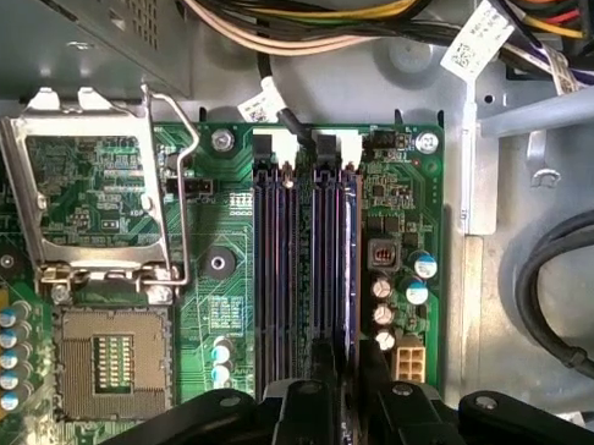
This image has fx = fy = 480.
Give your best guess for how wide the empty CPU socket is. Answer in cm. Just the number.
4.0
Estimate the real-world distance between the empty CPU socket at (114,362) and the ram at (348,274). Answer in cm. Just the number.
9.1
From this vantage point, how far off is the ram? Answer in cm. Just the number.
15.4
